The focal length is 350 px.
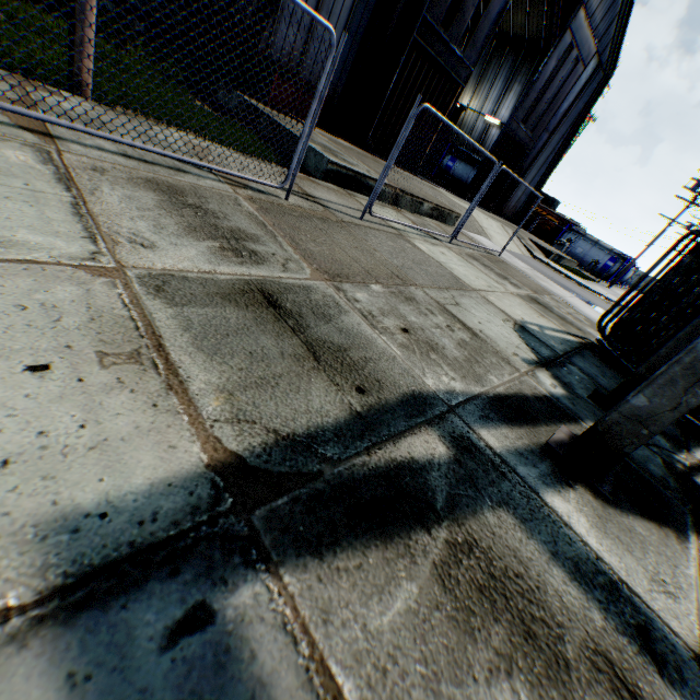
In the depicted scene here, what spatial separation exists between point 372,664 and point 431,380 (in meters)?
2.17

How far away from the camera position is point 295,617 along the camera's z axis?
1287 mm

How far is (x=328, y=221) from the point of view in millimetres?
5766

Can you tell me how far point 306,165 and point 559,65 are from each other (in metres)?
21.6

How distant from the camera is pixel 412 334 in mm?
3760

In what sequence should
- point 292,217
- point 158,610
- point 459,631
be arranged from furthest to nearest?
1. point 292,217
2. point 459,631
3. point 158,610

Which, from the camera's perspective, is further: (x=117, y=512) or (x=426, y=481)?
(x=426, y=481)

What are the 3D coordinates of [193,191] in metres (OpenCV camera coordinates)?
(-1.83, -1.84, 4.08)

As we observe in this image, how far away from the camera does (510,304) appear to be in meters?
7.11

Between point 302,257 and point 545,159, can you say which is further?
point 545,159

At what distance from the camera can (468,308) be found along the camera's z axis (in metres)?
5.48

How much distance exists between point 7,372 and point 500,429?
3.22 m

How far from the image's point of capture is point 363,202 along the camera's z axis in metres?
8.55

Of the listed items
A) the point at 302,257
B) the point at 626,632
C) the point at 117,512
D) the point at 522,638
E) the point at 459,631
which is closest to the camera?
the point at 117,512

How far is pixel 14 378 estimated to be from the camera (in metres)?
1.50

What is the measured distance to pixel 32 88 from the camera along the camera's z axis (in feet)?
14.3

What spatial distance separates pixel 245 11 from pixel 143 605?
1449 cm

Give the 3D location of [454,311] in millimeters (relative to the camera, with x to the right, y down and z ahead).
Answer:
(1511, -562, 5062)

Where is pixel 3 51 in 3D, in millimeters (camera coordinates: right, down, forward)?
(-5050, -4348, 5105)

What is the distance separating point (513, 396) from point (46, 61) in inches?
331

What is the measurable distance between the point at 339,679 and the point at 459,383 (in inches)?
100

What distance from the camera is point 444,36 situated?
47.6 ft

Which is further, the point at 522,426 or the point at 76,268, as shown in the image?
the point at 522,426
